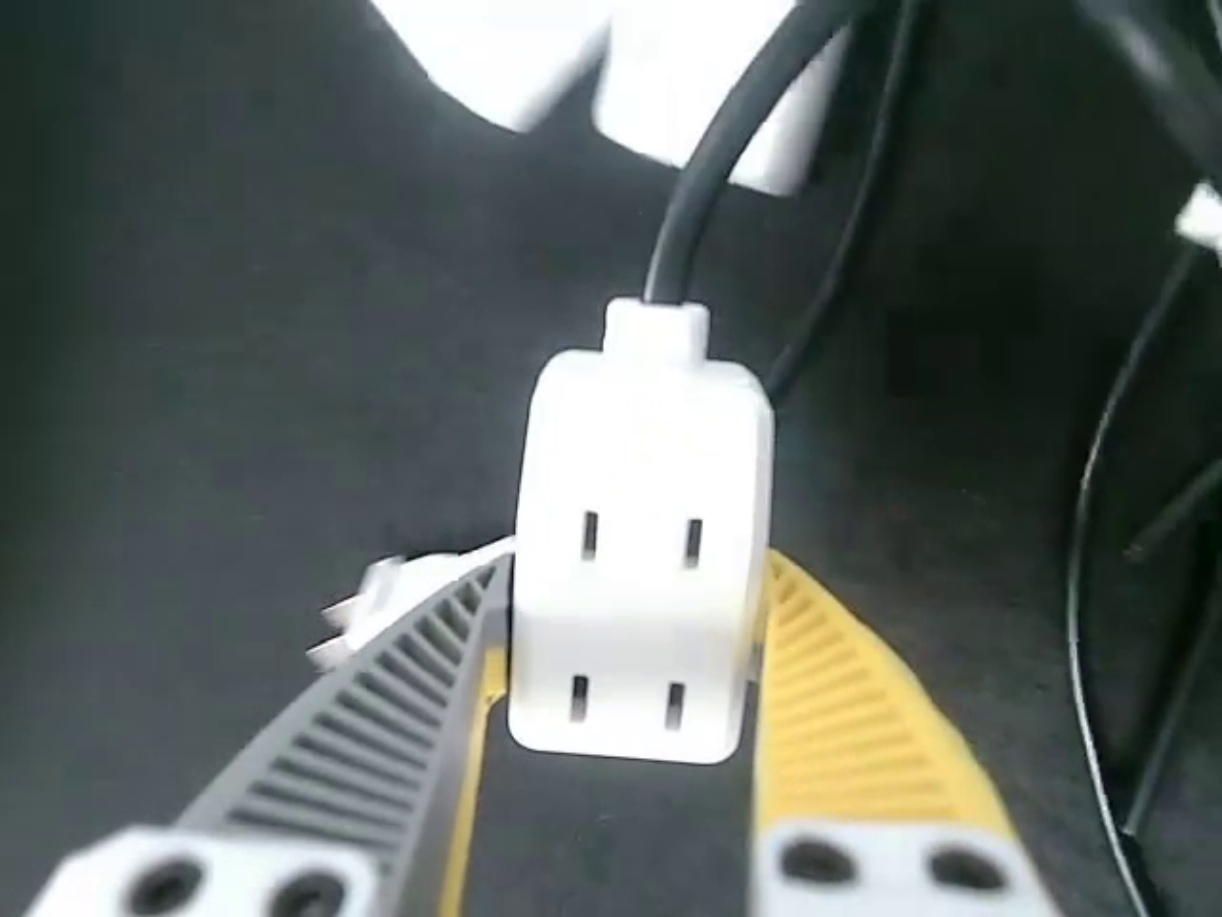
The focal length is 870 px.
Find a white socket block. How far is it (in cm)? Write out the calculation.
Pixel: (646, 467)
Opposite edges: (625, 755), (659, 307)
Apparent span = sqrt((659 - 625)^2 + (755 - 307)^2) = 449 px
Actual span ≈ 5.8 cm
Depth = focal length * actual span / apparent span = 870 * 5.8 / 449 = 11.2 cm
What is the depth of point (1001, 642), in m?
0.146
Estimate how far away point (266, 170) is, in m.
0.193
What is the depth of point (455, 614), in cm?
11.2
